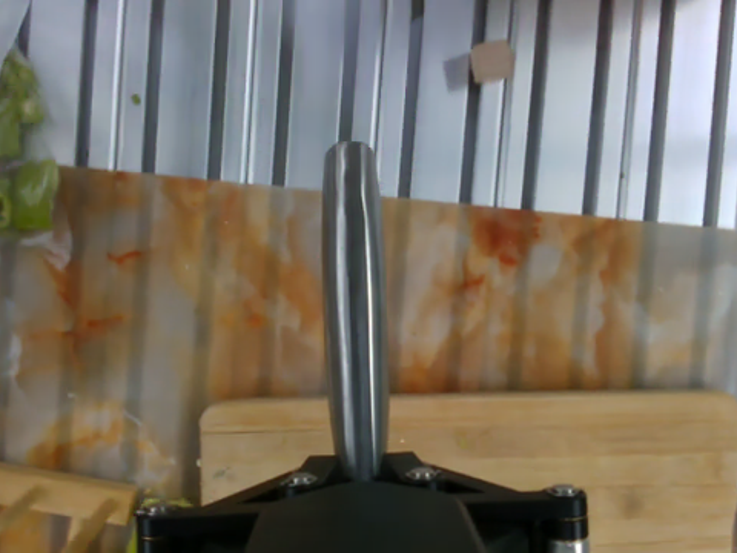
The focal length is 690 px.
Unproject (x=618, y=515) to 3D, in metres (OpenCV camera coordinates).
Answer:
(0.158, 0.151, 0.440)

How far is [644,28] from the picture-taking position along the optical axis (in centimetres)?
45.1

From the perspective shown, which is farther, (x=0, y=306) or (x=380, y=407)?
(x=0, y=306)

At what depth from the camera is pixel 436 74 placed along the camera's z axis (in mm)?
445

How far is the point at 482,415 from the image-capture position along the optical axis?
0.434 meters

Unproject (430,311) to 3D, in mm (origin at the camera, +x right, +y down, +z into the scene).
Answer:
(40, 22, 447)

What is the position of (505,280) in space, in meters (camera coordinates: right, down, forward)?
(0.089, 0.003, 0.450)

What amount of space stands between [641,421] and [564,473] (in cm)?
5.9

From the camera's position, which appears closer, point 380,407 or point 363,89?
point 380,407

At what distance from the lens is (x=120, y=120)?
1.425 feet

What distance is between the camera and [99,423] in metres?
0.436

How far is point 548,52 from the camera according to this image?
0.449 m

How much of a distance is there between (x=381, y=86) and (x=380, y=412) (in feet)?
1.068

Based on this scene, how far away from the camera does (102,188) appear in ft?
1.422

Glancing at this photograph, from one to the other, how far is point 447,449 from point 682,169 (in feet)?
0.777

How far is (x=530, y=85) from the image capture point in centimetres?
44.9

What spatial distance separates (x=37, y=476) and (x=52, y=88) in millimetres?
238

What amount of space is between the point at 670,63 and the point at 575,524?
40.6 cm

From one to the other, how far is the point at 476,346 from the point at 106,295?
0.237 metres

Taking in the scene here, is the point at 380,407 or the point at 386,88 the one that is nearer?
the point at 380,407

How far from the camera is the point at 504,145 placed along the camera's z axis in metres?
0.449
